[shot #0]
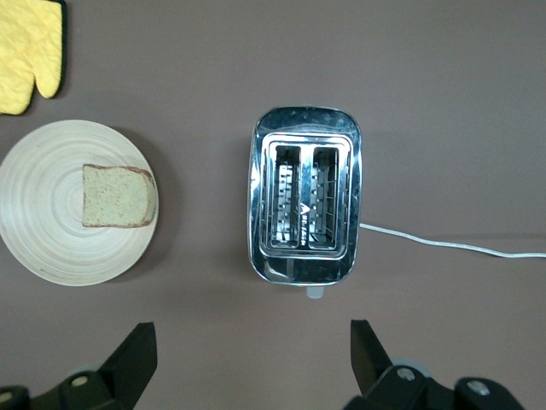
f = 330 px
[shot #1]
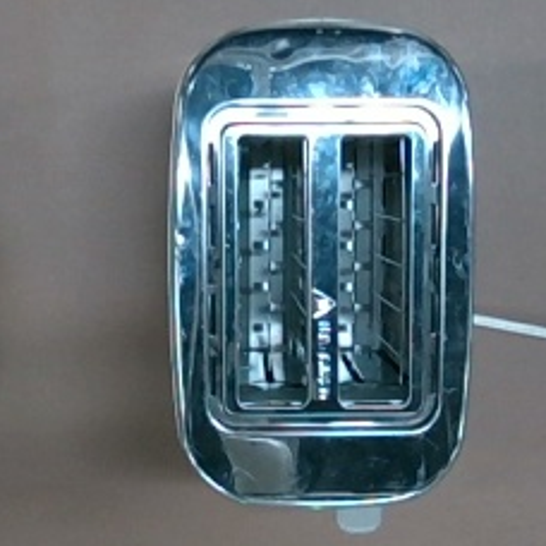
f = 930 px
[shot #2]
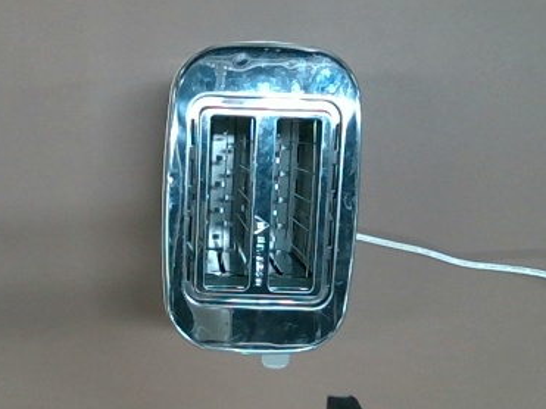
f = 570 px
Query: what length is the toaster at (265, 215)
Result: close to 25.0 cm
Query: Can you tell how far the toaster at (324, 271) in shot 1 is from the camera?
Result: 47.5 cm from the camera.
